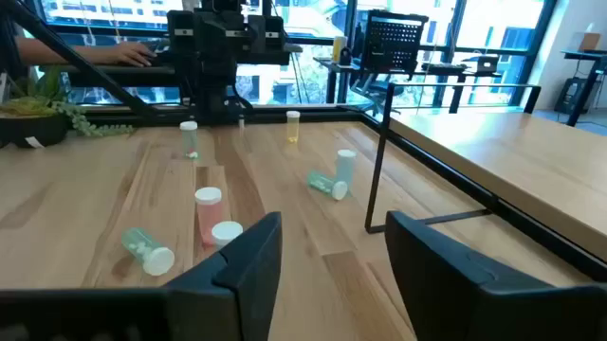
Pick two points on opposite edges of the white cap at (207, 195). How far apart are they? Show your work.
Physical size ≈ 2.6 cm
Edge pixels: (195, 198), (221, 193)
Apparent size = √((221 - 195)² + (198 - 193)²) = 26 px
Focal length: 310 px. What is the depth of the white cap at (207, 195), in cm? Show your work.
Distance from the camera = focal length · physical size / apparent size = 310 · 2.6 / 26 = 31.0 cm
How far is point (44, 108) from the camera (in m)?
0.51
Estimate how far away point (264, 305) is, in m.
0.08
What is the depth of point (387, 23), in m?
2.24
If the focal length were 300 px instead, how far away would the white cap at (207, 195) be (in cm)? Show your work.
Distance from the camera = focal length · physical size / apparent size = 300 · 2.6 / 26 = 30.0 cm
